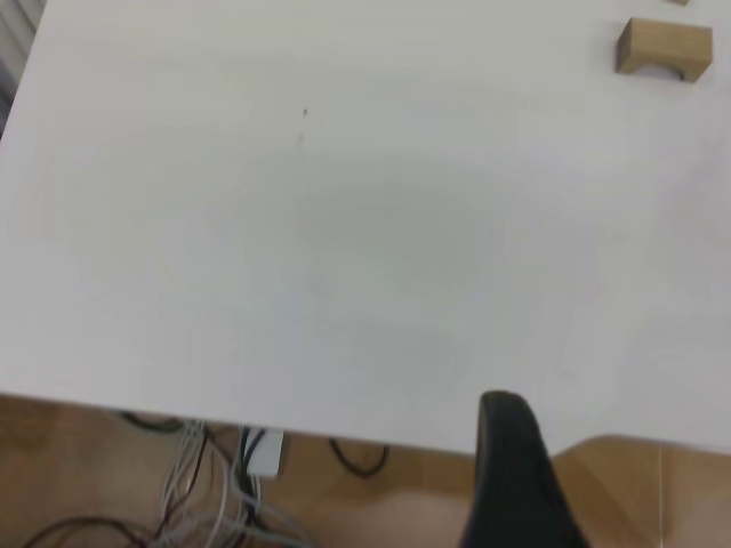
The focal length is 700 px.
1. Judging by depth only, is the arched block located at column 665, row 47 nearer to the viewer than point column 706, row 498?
Yes
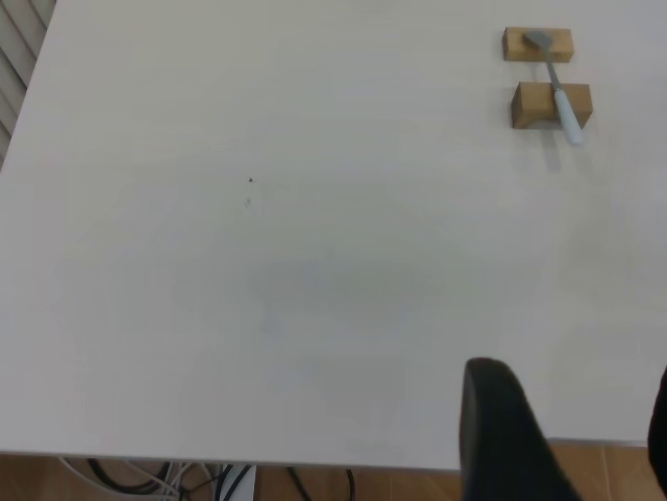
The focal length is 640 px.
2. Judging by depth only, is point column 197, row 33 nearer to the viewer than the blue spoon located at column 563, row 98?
No
